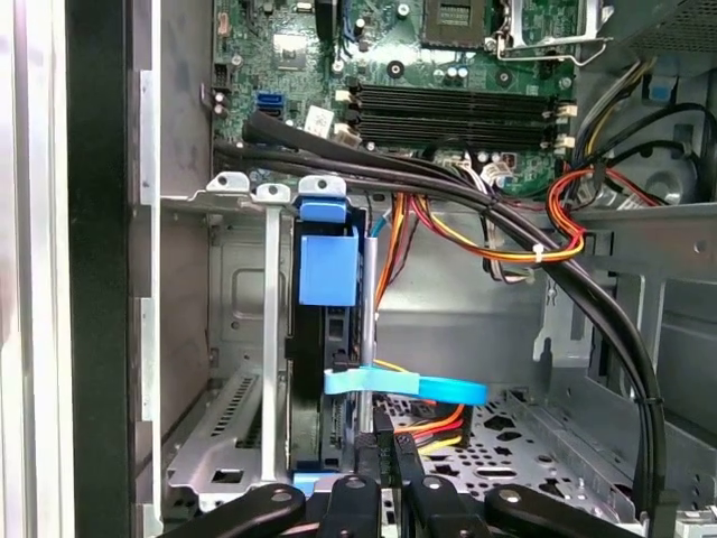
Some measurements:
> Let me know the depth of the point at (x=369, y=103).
Close to 292 millimetres.
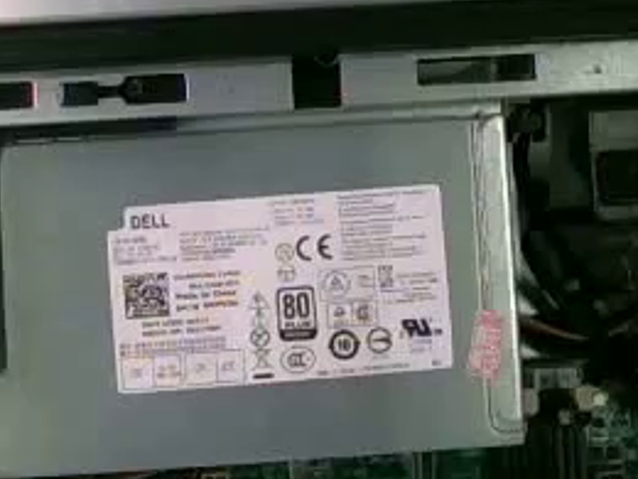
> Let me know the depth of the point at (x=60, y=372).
Close to 220 millimetres.
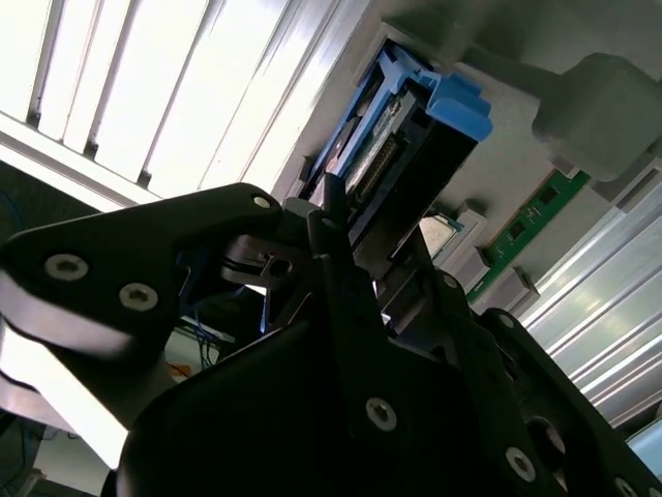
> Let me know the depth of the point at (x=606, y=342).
Close to 344 millimetres.
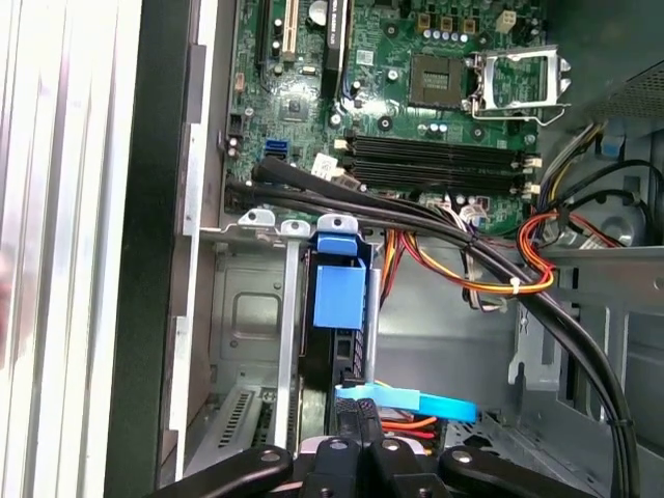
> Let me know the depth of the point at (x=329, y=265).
Close to 177 millimetres.
